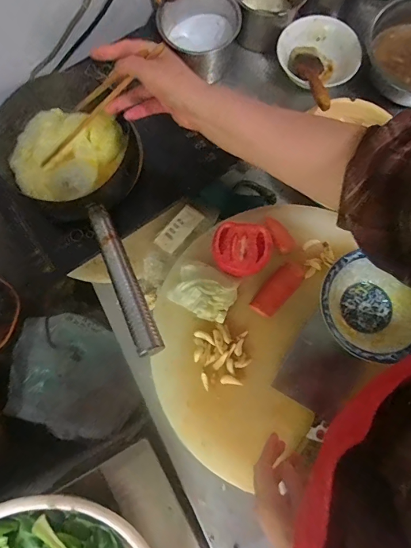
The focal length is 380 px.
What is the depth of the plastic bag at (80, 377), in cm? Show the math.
Edge pixels: (7, 394), (141, 394)
Real span ≈ 35.5 cm
Apparent span = 141 − 7 = 134 px
Distance from the camera = focal length × real span ÷ apparent span = 380 × 35.5 ÷ 134 = 100.7 cm
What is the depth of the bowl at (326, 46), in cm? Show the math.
Edge pixels: (276, 51), (362, 51)
Real span ≈ 15.1 cm
Apparent span = 362 − 276 = 86 px
Distance from the camera = focal length × real span ÷ apparent span = 380 × 15.1 ÷ 86 = 66.7 cm
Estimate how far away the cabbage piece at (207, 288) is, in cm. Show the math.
Edge pixels: (178, 274), (233, 304)
Real span ≈ 8.9 cm
Apparent span = √((233 − 178)² + (304 − 274)²) = 63 px
Distance from the camera = focal length × real span ÷ apparent span = 380 × 8.9 ÷ 63 = 53.7 cm
